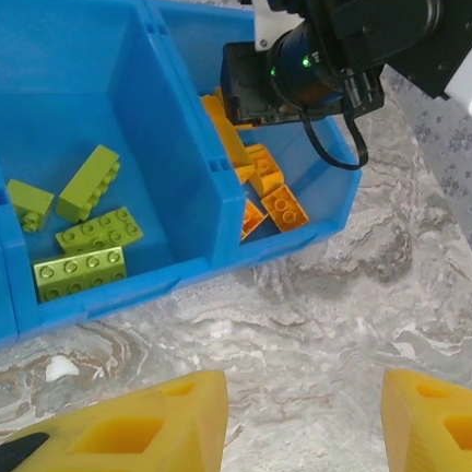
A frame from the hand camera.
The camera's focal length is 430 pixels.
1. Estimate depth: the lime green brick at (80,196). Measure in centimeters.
34.2
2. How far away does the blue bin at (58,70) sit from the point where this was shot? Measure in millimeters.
383
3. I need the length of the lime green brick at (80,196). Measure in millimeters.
69
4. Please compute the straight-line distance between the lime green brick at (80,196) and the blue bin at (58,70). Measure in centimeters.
13.1
